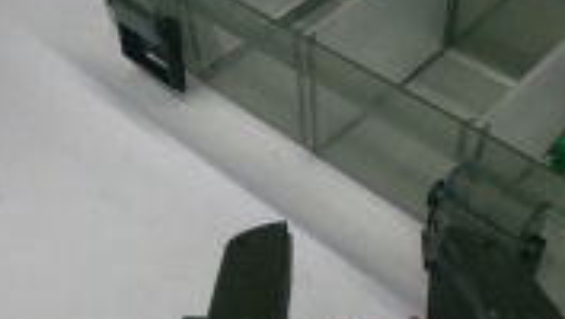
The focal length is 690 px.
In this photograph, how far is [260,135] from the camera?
0.21 metres

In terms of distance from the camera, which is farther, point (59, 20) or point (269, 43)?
point (59, 20)

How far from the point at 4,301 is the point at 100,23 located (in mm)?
114

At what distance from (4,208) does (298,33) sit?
0.10m

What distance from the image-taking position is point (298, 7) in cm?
24.1

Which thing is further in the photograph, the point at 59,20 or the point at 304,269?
the point at 59,20

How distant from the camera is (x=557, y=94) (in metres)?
0.17

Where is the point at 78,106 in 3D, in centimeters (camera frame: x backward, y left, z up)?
(-22.1, 6.3, 1.6)

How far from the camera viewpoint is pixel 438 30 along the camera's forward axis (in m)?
0.21

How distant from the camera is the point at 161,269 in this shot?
0.575 ft

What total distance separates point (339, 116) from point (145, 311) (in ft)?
0.22

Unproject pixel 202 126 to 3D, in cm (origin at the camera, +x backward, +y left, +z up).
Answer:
(-21.1, 2.4, 1.0)

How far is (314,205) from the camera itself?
0.19 m

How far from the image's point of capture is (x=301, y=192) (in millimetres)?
190

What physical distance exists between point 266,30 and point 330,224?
0.05m

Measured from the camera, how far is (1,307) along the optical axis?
0.17 m

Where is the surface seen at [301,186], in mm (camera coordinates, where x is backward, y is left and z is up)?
(-192, -5, -8)

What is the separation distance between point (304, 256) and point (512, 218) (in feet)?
0.18

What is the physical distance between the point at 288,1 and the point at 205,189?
0.08m

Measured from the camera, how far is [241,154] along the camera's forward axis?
0.662 feet
